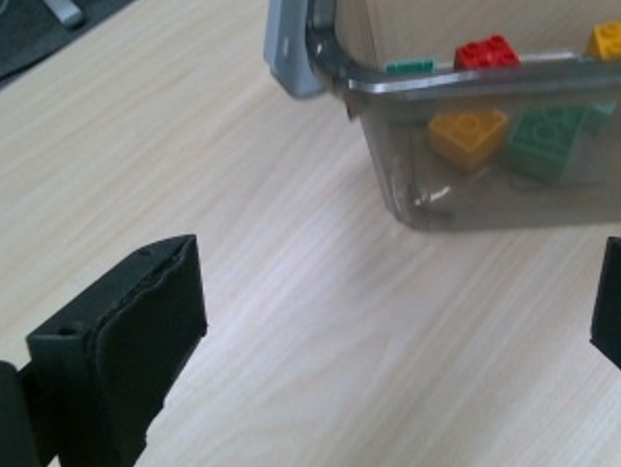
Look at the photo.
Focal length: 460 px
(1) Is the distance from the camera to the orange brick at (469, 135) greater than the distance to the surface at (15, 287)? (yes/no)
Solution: no
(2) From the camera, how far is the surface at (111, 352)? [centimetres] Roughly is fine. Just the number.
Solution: 7
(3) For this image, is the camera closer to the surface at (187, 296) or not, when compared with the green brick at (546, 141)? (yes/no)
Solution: yes
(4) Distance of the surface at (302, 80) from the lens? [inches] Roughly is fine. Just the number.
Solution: 7
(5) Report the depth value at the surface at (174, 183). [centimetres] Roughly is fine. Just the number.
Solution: 31
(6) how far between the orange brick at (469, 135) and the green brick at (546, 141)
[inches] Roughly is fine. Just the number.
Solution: 1
